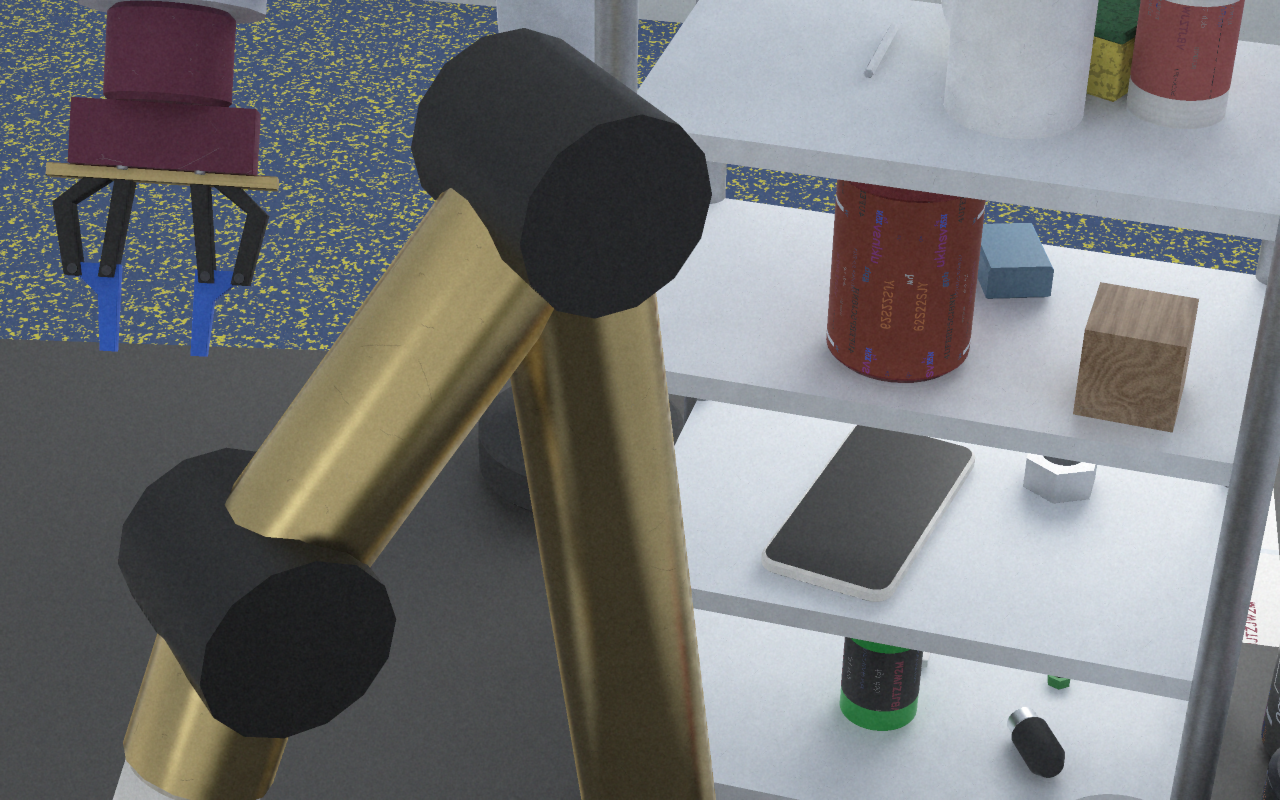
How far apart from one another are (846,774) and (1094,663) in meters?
0.189

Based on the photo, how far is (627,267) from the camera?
2.415 feet

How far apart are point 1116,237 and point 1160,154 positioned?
2.657 m

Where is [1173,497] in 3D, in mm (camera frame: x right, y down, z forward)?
(307, 56, 1304)

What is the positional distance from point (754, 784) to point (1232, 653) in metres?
0.294

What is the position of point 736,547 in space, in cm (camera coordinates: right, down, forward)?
(5.4, 8.2, 125.7)

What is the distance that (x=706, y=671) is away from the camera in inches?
54.24

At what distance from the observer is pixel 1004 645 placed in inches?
46.76

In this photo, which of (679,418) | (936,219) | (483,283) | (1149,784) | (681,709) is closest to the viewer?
(483,283)

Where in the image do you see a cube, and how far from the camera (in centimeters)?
[1135,356], 109.9 centimeters

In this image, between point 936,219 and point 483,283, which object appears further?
point 936,219

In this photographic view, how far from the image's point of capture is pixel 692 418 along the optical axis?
1366 mm

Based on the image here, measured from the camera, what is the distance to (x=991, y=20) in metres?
1.054

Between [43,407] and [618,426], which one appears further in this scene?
[43,407]

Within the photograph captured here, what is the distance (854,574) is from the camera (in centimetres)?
122.4

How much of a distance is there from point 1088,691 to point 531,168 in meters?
0.769

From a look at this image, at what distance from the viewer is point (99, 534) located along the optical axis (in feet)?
4.952

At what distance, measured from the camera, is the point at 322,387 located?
755 mm
